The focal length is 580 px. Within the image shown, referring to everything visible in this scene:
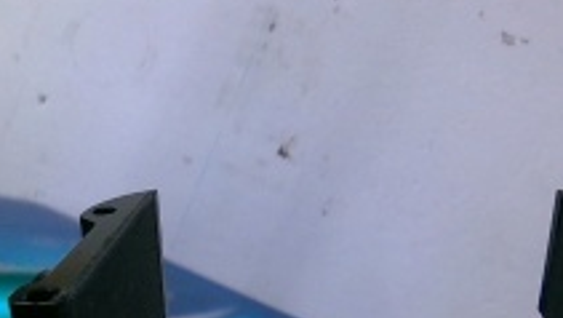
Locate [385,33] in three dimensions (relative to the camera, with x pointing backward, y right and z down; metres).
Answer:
(-0.345, 0.061, -0.072)

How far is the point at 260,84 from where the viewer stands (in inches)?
13.81

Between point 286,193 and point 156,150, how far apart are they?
0.084m

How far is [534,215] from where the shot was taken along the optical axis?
0.317 meters

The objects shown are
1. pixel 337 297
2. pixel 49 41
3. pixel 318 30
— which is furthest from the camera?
pixel 49 41

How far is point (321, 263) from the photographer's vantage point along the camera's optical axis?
0.330 meters

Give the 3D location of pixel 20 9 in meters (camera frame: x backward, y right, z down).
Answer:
(-0.381, -0.164, -0.093)

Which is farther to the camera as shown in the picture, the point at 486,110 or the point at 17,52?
the point at 17,52

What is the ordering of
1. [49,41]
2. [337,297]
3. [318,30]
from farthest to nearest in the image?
[49,41] → [318,30] → [337,297]

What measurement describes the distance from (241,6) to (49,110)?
13.5 centimetres

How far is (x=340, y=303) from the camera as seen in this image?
32.5cm

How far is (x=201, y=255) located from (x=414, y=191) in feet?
0.426

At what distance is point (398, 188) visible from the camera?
0.330m

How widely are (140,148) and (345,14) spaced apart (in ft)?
0.479

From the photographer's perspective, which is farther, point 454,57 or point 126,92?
point 126,92

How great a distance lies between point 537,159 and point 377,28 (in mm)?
119

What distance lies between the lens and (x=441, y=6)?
0.342m

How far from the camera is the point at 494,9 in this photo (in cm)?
33.8

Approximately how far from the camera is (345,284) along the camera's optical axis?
326mm

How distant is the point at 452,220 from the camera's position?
0.323 m

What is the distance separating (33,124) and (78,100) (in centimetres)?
3.3

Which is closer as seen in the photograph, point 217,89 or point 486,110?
point 486,110

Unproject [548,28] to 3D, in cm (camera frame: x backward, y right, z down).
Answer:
(-33.2, 15.3, -7.4)
